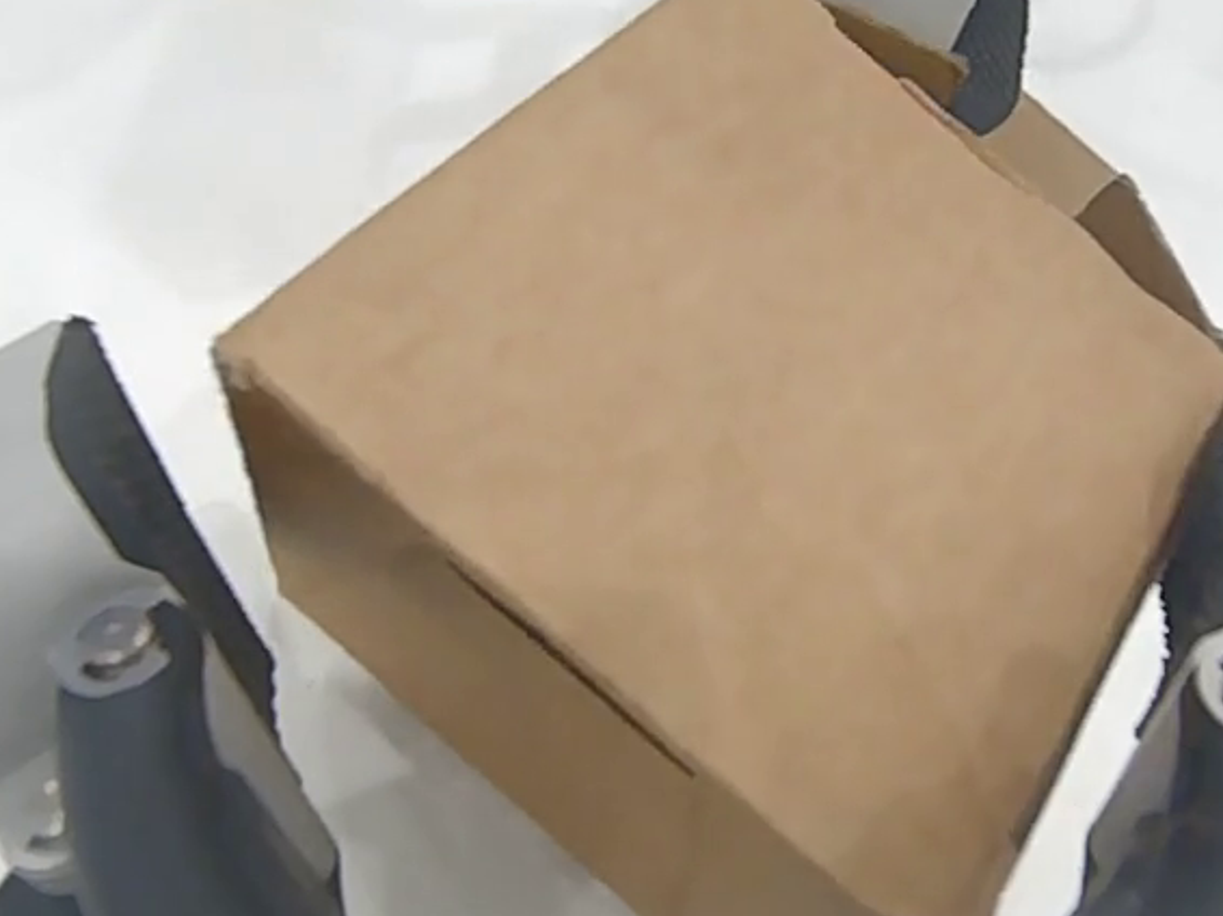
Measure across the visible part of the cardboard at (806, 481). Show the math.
True size ≈ 8.0 cm
Opposite edges: (449, 160), (1076, 723)
Size in the image = √((1076 - 449)² + (723 - 160)²) = 843 px
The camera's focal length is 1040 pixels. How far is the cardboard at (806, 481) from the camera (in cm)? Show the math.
Depth = focal length × true size / size in the image = 1040 × 8.0 / 843 = 9.9 cm
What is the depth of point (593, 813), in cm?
11.6
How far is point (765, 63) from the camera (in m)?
0.116
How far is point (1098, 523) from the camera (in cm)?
10.3
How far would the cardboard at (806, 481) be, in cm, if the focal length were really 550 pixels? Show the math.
Depth = focal length × true size / size in the image = 550 × 8.0 / 843 = 5.2 cm
